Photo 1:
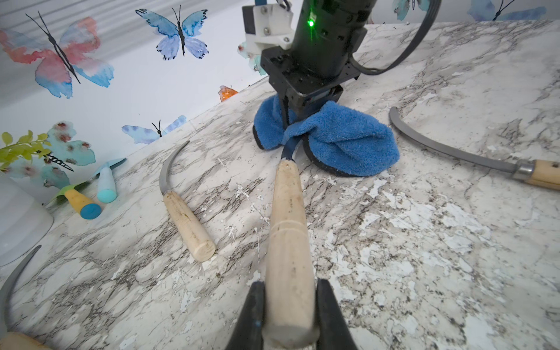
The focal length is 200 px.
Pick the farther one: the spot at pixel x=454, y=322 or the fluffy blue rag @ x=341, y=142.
The fluffy blue rag @ x=341, y=142
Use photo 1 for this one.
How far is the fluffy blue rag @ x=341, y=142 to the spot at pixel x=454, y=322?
Approx. 15.6 centimeters
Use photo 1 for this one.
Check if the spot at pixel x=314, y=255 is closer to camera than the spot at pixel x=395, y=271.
No
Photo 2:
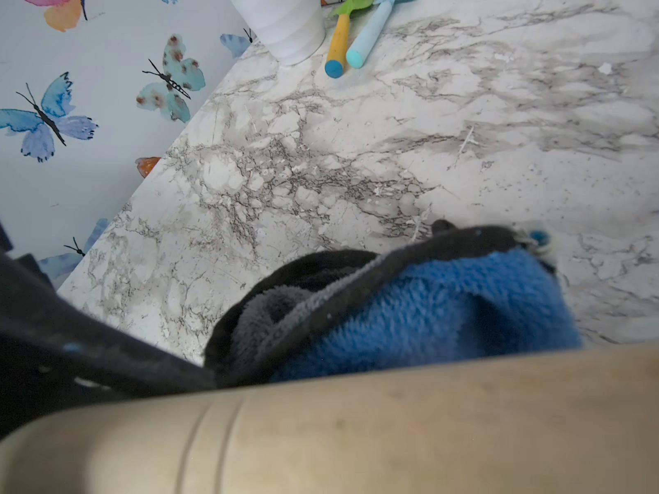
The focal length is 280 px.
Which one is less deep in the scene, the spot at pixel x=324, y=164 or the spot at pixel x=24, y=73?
The spot at pixel x=324, y=164
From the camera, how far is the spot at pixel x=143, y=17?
Approx. 48.9 centimeters
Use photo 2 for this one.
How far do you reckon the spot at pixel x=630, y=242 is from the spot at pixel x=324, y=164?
Approx. 26.1 centimeters
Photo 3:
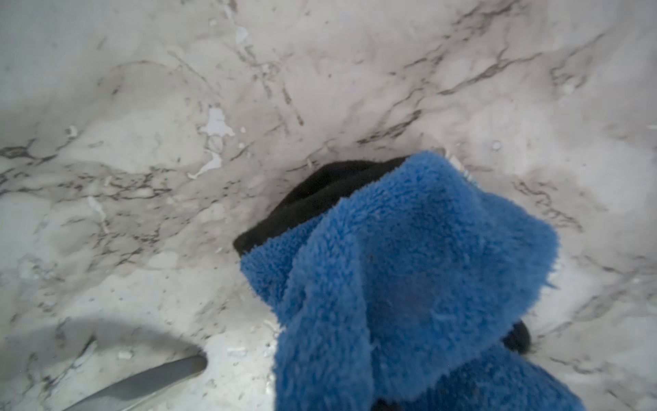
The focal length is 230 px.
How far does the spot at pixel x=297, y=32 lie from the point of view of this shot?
Approx. 9.4 centimeters
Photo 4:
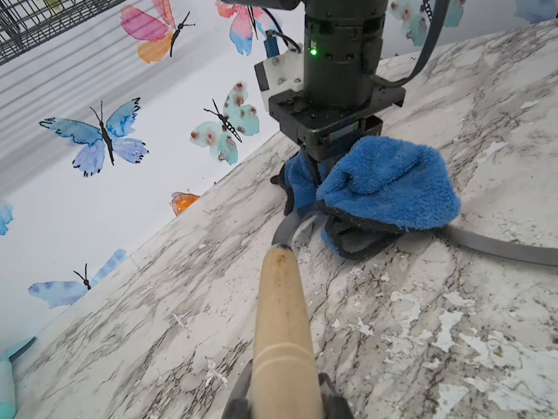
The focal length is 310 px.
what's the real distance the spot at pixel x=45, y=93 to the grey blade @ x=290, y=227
Approx. 40.0 centimeters
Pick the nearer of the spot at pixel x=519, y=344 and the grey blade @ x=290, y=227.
The spot at pixel x=519, y=344
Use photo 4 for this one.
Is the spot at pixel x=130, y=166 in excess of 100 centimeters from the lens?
No
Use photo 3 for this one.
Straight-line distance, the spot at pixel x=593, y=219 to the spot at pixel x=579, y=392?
Approx. 8.5 centimeters
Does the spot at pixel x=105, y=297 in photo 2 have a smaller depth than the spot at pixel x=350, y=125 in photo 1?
No
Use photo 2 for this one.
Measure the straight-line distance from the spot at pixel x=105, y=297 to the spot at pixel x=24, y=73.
Approx. 34.1 centimeters
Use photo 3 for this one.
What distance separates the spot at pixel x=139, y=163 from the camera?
Approx. 9.7 centimeters
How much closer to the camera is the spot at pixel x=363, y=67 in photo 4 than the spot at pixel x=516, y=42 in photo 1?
10.8 centimeters
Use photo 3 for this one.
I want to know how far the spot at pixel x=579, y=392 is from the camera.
Approx. 11.8 centimeters
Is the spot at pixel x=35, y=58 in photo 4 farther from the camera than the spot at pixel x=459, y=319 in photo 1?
Yes
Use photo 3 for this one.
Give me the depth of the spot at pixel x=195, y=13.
Approx. 9.2 centimeters
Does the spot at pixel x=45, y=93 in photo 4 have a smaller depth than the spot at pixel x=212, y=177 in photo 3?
No
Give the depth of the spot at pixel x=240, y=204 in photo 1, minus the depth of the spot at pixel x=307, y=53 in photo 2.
-18.4 centimeters
